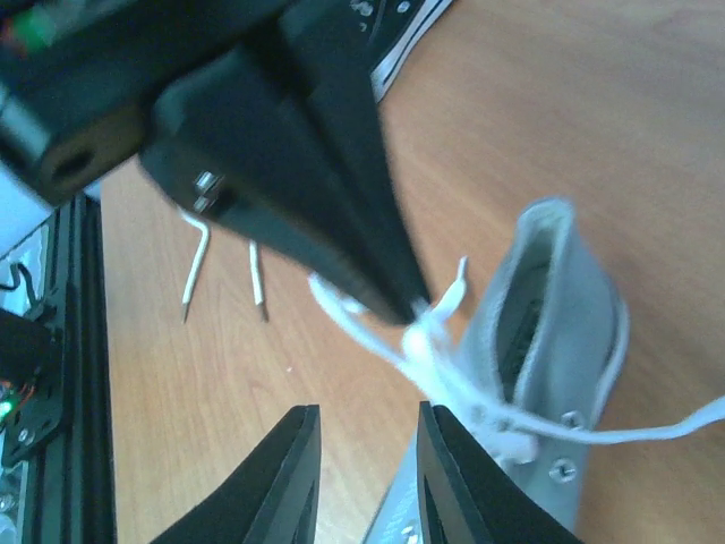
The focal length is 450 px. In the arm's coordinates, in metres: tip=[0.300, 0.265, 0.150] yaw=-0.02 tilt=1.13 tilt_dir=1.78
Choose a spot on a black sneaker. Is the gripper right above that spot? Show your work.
Black sneaker: at (393, 25)
Where the gripper would land: (502, 516)
Gap right in the image ≈ -0.024 m
Gap up in the image ≈ 0.392 m
Image right, in the arm's axes = (cos(yaw), sin(yaw)) = (cos(-0.02), sin(-0.02)) = (1.000, -0.020)
Image up, in the arm's axes = (-sin(yaw), cos(yaw)) = (0.020, 1.000)
Move = gap right × image right + gap up × image up = -0.024 × (1.000, -0.020) + 0.392 × (0.020, 1.000) = (-0.016, 0.392) m
New position = tip + move = (0.300, 0.265) + (-0.016, 0.392) = (0.284, 0.657) m
Distance to move = √((-0.016)² + 0.392²) = 0.392 m
Lined up (within 0.02 m)? 0.392 ≥ 0.02, so no
